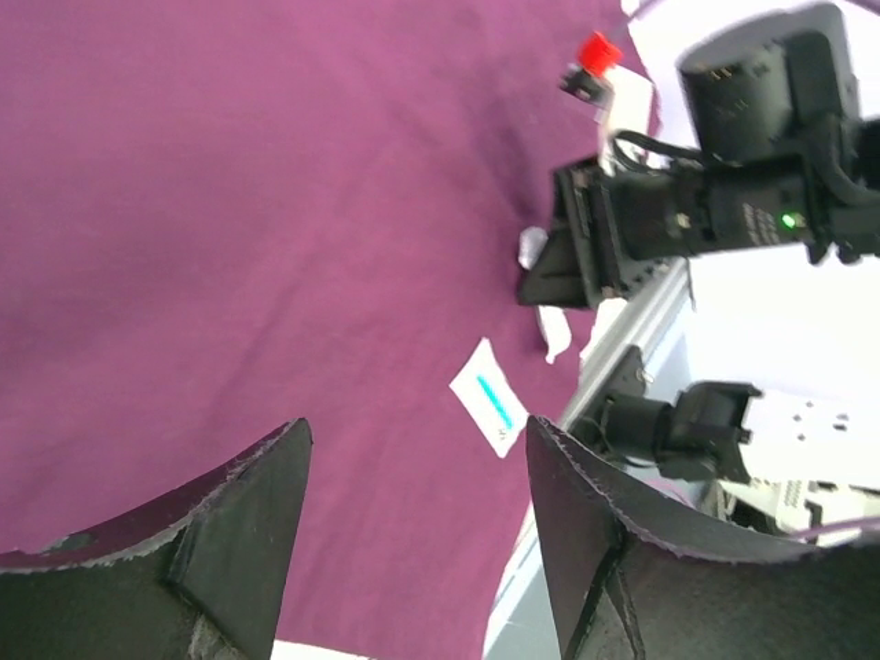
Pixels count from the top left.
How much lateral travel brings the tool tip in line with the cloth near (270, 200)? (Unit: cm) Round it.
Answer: 8 centimeters left.
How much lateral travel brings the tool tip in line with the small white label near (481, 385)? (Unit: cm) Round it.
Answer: 3 centimeters right.
